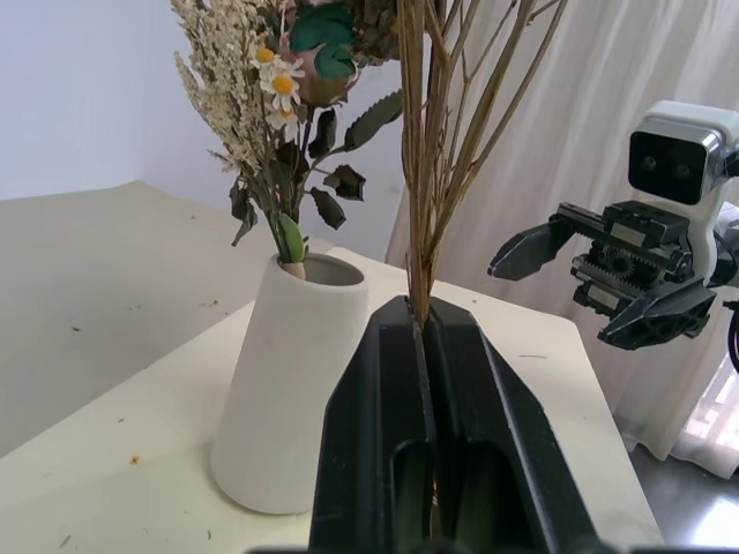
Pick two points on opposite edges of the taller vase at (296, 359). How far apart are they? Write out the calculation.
Real size ≈ 14.7 cm
Edges: (252, 507), (327, 256)
Apparent size = √((327 − 252)² + (507 − 256)²) = 262 px
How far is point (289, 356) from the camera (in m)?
0.230
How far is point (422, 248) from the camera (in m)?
0.081
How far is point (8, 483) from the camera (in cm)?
23.7
